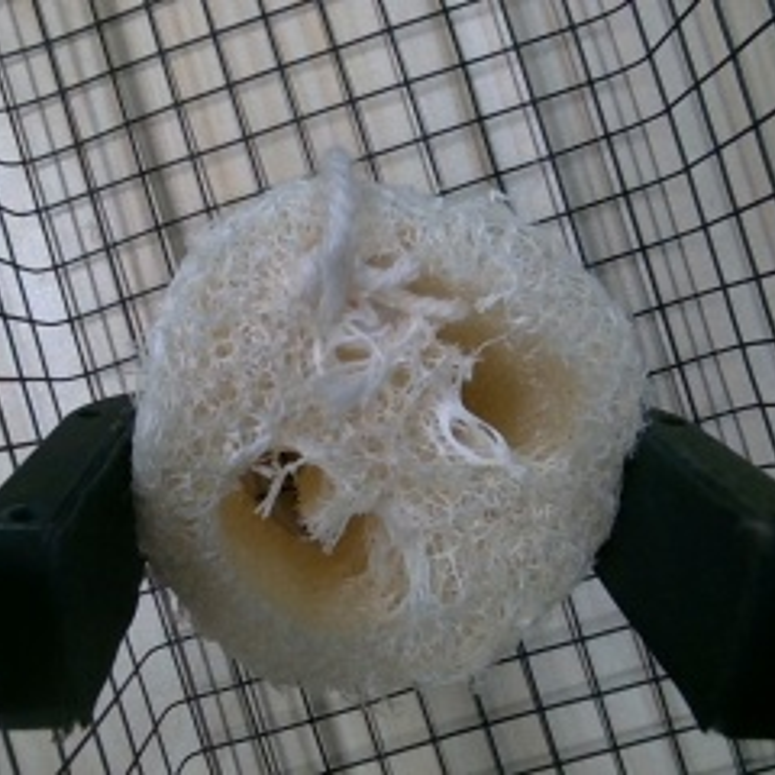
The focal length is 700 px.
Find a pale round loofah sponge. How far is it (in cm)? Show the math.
Pixel: (389, 427)
Opposite edges: (317, 687), (439, 202)
Size in the image = √((439 − 317)² + (687 − 202)²) = 500 px
Physical size ≈ 5.1 cm
Depth = focal length × physical size ÷ size in the image = 700 × 5.1 ÷ 500 = 7.1 cm
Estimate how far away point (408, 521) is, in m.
0.07
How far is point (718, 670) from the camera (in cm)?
6.7
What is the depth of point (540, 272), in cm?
6.7
